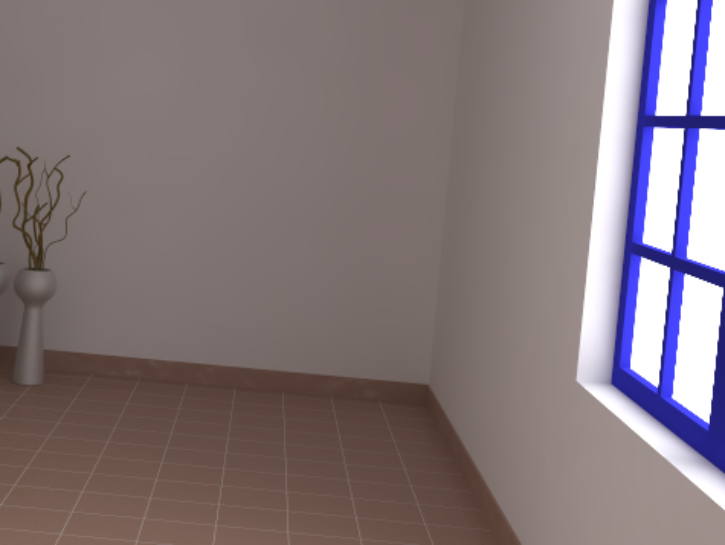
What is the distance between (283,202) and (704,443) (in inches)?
153

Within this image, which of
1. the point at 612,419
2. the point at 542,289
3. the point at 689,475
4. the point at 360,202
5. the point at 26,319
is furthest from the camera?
the point at 360,202

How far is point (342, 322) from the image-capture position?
6.76 metres

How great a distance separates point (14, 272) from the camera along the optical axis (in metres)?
6.63

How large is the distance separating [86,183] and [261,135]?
2.96ft

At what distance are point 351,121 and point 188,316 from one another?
126 cm

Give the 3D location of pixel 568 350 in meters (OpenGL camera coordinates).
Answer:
(0.57, -0.21, -3.90)

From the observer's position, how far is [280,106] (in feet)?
21.7

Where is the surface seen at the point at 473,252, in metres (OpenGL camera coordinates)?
(0.46, 0.09, -5.72)

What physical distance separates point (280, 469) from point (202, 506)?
64cm

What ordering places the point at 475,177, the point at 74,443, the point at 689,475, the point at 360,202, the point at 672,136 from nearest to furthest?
the point at 689,475 < the point at 672,136 < the point at 74,443 < the point at 475,177 < the point at 360,202

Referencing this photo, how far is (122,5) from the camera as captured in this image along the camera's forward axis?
6509mm

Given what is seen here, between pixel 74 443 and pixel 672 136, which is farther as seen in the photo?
pixel 74 443

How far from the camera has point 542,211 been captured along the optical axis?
4.40 meters

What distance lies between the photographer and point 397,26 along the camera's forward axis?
6612mm

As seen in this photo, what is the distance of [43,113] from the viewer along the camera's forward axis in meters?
6.54

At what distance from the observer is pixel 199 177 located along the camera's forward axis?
21.8 feet

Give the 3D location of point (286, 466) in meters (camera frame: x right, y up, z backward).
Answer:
(-0.30, -0.75, -5.34)

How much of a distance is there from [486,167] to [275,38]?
60.6 inches

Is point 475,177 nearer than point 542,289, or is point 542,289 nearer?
point 542,289

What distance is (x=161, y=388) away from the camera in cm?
653

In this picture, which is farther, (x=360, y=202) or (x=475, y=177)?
(x=360, y=202)

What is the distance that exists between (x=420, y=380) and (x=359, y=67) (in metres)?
1.57
